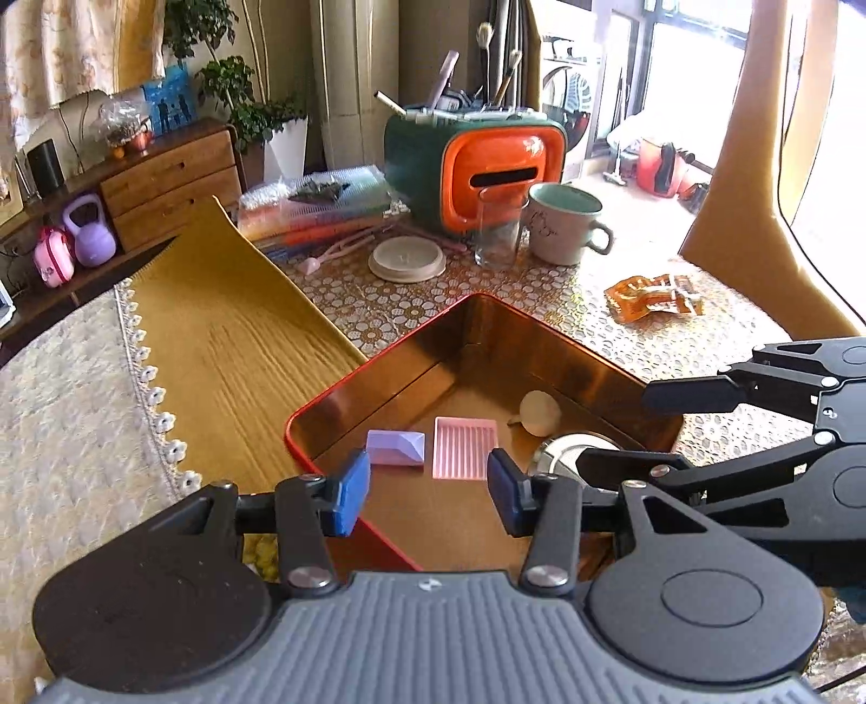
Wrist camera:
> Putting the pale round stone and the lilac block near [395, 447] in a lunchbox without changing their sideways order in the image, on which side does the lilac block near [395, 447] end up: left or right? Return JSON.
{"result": "left"}
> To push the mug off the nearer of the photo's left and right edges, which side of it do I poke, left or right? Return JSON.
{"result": "left"}
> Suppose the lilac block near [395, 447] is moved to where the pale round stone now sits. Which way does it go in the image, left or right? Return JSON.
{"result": "right"}
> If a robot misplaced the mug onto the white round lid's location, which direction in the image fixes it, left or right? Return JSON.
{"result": "right"}
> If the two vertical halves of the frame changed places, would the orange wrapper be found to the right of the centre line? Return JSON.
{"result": "no"}
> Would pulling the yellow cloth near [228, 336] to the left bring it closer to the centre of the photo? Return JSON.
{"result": "no"}
